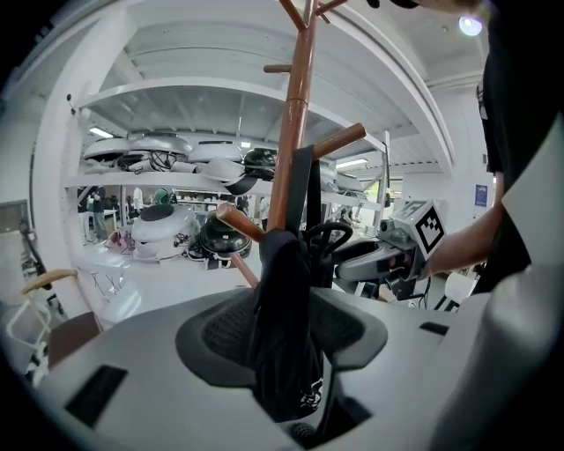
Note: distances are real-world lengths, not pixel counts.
> Please compute the straight-line distance between point (364,174) and point (296,108). Tell me briefly.
Estimated: 472.5 cm.
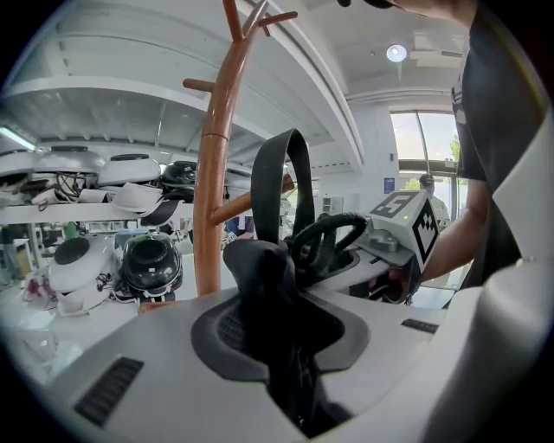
> Please compute the straight-line distance between point (254,121) and point (394,163). Tell me briefly.
Estimated: 371.1 cm.
